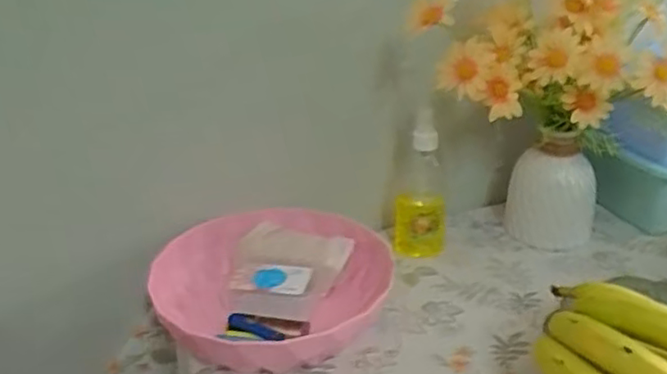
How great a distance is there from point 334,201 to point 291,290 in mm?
156

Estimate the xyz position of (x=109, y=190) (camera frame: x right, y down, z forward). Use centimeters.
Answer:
(-24.3, 0.3, 72.3)

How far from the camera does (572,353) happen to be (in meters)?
0.483

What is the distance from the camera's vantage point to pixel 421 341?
641 millimetres

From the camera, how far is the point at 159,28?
1.636 feet

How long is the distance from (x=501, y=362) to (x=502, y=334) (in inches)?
1.59

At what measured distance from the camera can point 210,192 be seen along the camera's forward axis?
74.7 centimetres

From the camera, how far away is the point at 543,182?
2.526 ft

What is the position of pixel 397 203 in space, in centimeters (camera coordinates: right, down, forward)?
(8.0, 2.0, 78.9)

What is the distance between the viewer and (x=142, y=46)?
529 millimetres

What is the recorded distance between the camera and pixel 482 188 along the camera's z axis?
0.881 metres

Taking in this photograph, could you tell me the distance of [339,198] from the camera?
30.86 inches

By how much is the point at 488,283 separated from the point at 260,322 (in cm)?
26.0

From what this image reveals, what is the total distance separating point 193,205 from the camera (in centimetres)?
76.0

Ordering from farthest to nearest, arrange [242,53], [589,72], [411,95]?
[411,95]
[589,72]
[242,53]

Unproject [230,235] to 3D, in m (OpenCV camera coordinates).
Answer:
(-0.114, 0.053, 0.734)

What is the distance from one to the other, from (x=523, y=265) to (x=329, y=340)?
0.297m

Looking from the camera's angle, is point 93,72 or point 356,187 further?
point 356,187

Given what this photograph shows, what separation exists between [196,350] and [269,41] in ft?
0.911

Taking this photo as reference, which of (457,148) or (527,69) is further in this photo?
(457,148)

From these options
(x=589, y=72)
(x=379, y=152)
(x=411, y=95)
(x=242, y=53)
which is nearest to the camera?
(x=242, y=53)

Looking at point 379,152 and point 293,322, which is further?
point 379,152

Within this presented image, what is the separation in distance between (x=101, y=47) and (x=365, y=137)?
0.949 feet
